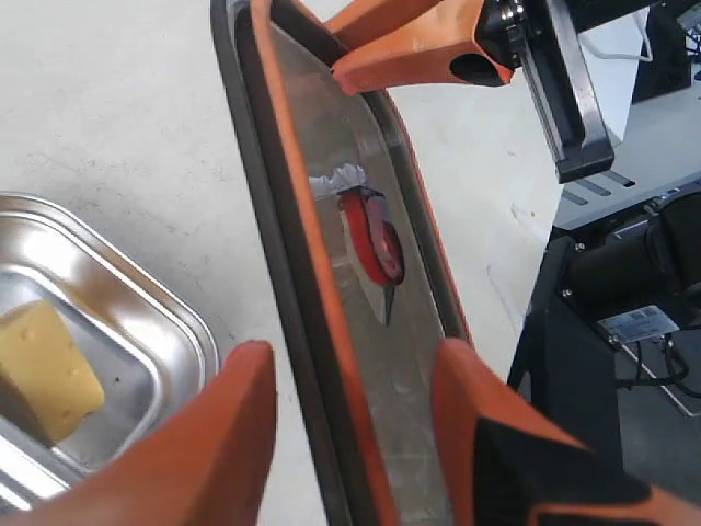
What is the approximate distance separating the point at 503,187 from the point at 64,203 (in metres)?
0.438

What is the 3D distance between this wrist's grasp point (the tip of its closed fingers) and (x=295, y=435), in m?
0.256

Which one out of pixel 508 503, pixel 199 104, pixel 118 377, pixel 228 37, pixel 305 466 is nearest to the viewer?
pixel 508 503

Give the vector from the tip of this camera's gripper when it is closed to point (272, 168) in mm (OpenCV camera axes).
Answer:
(-20, -49, 12)

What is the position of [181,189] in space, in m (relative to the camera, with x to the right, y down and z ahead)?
(-0.120, -0.036, 0.387)

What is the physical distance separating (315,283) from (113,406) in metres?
0.233

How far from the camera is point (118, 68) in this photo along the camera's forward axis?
40.5cm

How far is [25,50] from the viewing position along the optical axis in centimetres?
37.0

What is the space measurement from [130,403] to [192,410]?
25.1 cm

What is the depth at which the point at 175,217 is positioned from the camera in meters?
0.375

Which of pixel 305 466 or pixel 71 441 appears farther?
pixel 305 466

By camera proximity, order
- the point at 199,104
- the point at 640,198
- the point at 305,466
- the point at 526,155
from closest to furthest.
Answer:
the point at 305,466 < the point at 199,104 < the point at 526,155 < the point at 640,198

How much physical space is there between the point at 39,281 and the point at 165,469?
0.280 metres

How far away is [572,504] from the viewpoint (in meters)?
0.062

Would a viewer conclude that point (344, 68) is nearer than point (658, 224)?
Yes

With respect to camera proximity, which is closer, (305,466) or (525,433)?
(525,433)

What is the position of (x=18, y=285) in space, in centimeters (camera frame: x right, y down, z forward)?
(-18.3, 2.6, 30.1)

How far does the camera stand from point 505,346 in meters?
0.493

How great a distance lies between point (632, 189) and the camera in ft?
4.838

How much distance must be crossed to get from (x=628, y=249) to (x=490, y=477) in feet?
1.603

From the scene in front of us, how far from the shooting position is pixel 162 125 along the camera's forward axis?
0.403m

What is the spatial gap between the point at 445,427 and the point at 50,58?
0.388 meters

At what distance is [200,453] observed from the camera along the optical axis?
0.244ft

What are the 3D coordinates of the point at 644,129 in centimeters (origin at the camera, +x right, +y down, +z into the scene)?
(72.3, -26.6, 133.2)

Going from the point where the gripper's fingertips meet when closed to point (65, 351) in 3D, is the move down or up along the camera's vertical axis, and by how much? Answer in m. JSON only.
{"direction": "down", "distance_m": 0.025}

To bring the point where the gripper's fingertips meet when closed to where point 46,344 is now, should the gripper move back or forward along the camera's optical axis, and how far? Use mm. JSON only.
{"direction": "forward", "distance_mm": 148}

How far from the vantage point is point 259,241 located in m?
0.402
